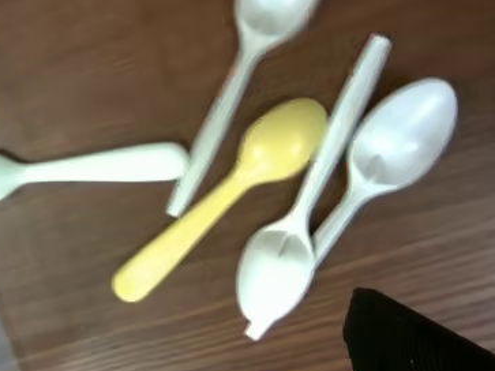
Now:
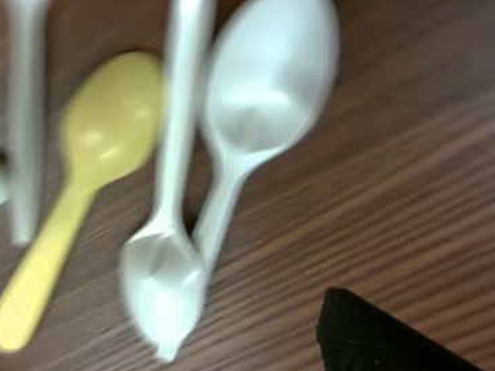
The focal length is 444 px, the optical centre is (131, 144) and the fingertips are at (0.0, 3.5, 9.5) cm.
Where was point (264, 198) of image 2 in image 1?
[371, 221]
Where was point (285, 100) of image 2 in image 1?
[407, 157]
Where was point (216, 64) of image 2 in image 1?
[366, 124]
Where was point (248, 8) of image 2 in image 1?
[402, 92]
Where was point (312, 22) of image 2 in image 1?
[442, 111]
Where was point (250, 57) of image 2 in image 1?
[392, 124]
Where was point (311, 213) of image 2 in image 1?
[400, 242]
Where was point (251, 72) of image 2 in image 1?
[390, 134]
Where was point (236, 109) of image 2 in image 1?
[373, 154]
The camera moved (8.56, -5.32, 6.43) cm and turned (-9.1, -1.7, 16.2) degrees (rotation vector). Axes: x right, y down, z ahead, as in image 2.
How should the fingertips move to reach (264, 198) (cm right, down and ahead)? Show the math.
In image 1: (371, 221)
Lens distortion: small
With the camera's turn undone = (371, 221) rotated by (9.1, 1.7, -16.2) degrees = (390, 79)
Disparity in x = 390 - 264 = 126 px
Pixels from centre = 390 - 131 = 259 px
Depth = (focal length * move right - pixels from centre * move ahead) / disparity = (444 * 8.56 - 259 * 6.43) / 126 = (3800.64 - 1665.37) / 126 = 2135.27 / 126 = 16.9 cm
Right of the camera = (x - centre x) * depth / focal length = (264 - 131) * 16.9 / 444 = 5.1 cm
Down from the camera = (y - centre y) * depth / focal length = (198 - 144) * 16.9 / 444 = 2.1 cm
Offset = (right, down, depth) - fingertips = (5.1, 2.1, 16.9) - (0.0, 3.5, 9.5) = (5.1, -1.4, 7.4) cm
Would closing now pinch that exact spot? no
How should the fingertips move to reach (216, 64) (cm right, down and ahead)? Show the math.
In image 1: (366, 124)
Lens distortion: small
With the camera's turn undone = (366, 124) rotated by (9.1, 1.7, -16.2) degrees = (365, -18)
Disparity in x = 365 - 216 = 149 px
Pixels from centre = 365 - 131 = 234 px
Depth = (focal length * move right - pixels from centre * move ahead) / disparity = (444 * 8.56 - 234 * 6.43) / 149 = (3800.64 - 1504.62) / 149 = 2296.02 / 149 = 15.4 cm
Right of the camera = (x - centre x) * depth / focal length = (216 - 131) * 15.4 / 444 = 2.9 cm
Down from the camera = (y - centre y) * depth / focal length = (64 - 144) * 15.4 / 444 = -2.8 cm
Offset = (right, down, depth) - fingertips = (2.9, -2.8, 15.4) - (0.0, 3.5, 9.5) = (2.9, -6.3, 5.9) cm
Would closing now pinch that exact spot? no
